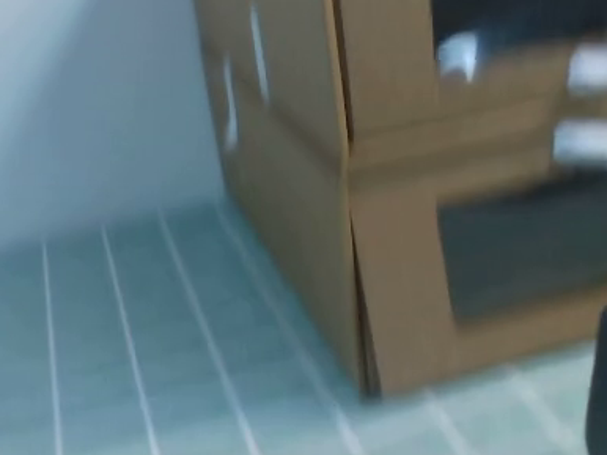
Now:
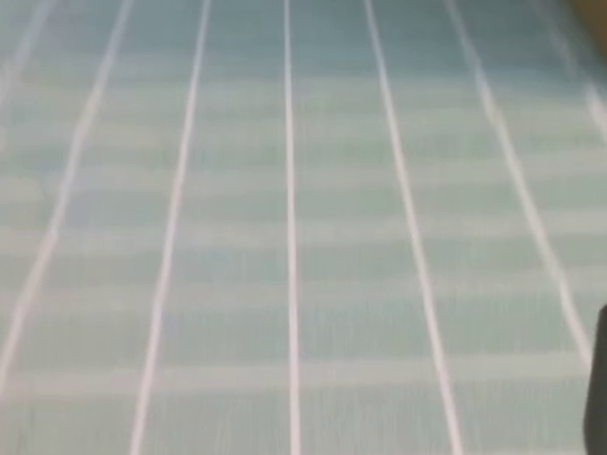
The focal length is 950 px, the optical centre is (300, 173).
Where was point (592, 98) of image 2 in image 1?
[340, 421]
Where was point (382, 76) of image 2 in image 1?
[151, 436]
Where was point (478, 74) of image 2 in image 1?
[240, 415]
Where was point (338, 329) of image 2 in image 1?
out of view
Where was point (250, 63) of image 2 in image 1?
[21, 450]
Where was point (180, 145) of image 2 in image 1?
out of view
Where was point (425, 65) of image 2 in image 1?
[189, 414]
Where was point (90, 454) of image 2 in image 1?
out of view
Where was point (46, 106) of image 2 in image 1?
out of view
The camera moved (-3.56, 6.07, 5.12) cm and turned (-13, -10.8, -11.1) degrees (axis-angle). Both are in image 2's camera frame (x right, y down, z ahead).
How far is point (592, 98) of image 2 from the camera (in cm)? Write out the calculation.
Same point in image 1: (340, 421)
Lens distortion: small
Without the rotation = (340, 421) rotated by (13, 10.8, 11.1) degrees = (490, 224)
Disparity in y = 224 - 98 = 126 px
Pixels from centre = 224 - 173 = 51 px
Depth = (focal length × move down - pixels from centre × move ahead) / disparity = (950 × 6.07 - 51 × 5.12) / 126 = (5766.5 - 261.12) / 126 = 5505.38 / 126 = 43.7 cm
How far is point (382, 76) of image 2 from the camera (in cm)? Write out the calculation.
Same point in image 1: (151, 436)
Lens distortion: small
Without the rotation = (151, 436) rotated by (13, 10.8, 11.1) degrees = (308, 198)
Disparity in y = 198 - 76 = 122 px
Pixels from centre = 198 - 173 = 25 px
Depth = (focal length × move down - pixels from centre × move ahead) / disparity = (950 × 6.07 - 25 × 5.12) / 122 = (5766.5 - 128) / 122 = 5638.5 / 122 = 46.2 cm
